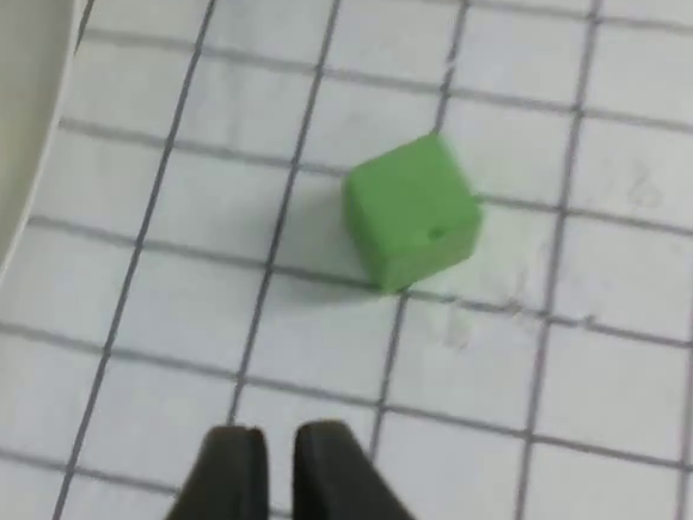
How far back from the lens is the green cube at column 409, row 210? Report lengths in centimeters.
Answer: 33.9 centimeters
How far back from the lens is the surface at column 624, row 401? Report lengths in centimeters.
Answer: 35.5 centimeters
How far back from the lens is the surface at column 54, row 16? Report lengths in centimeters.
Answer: 38.5 centimeters
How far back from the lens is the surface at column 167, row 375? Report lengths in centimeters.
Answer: 35.4 centimeters
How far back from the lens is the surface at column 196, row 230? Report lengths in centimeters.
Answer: 37.2 centimeters
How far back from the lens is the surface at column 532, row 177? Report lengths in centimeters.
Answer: 38.2 centimeters
